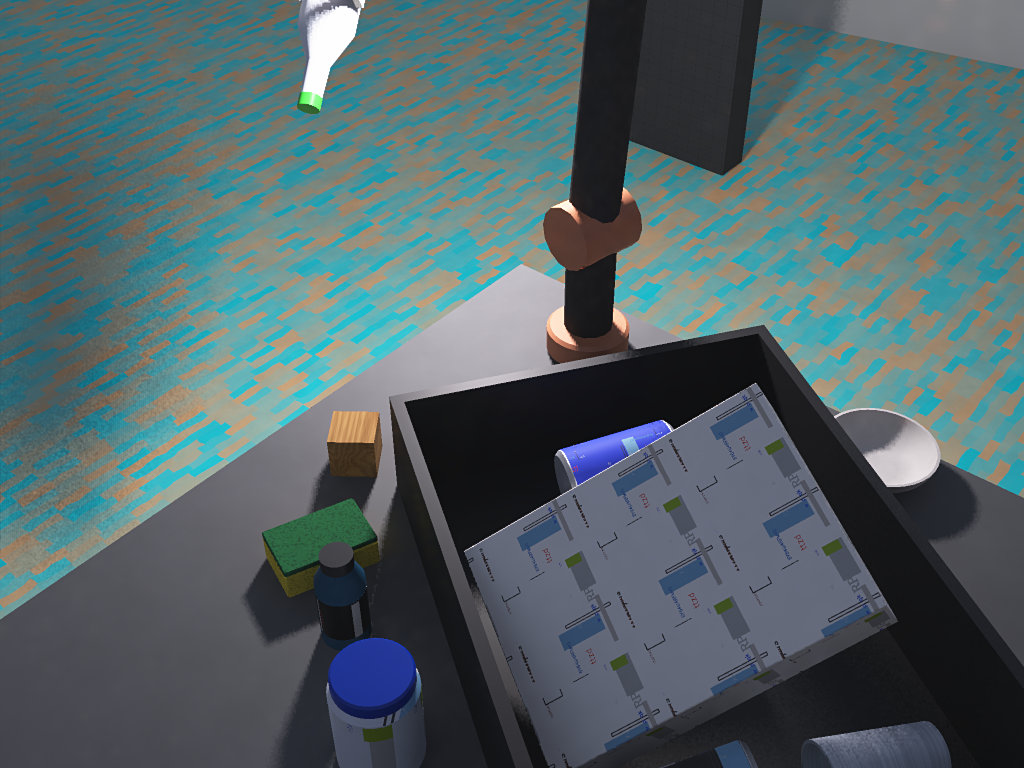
1. Work out whether the box @ (x=673, y=587) or the bowl @ (x=892, y=446) is the more distant one. Return JSON.
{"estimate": "bowl"}
2. Which one is more distant from the lens: the jar @ (x=376, y=706) or the point at (x=124, y=291)? Return JSON.
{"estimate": "point at (x=124, y=291)"}
3. hey which is further back, the sponge @ (x=310, y=535) or the point at (x=707, y=80)
Return JSON.
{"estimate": "point at (x=707, y=80)"}
4. Please tell me whether the point at (x=1015, y=645) or the point at (x=269, y=370) is farther from the camera. Return JSON.
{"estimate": "point at (x=269, y=370)"}
5. Given 1900 millimeters, is the point at (x=936, y=569) nearer the camera than that? Return JSON.
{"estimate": true}
6. What's the camera depth reading for the point at (x=896, y=634)? Answer in millimeters. Return JSON.
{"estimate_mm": 1099}
7. Find the distance between the point at (x=659, y=689) and the camera. Answer in millimeters. Return JSON.
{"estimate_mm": 934}
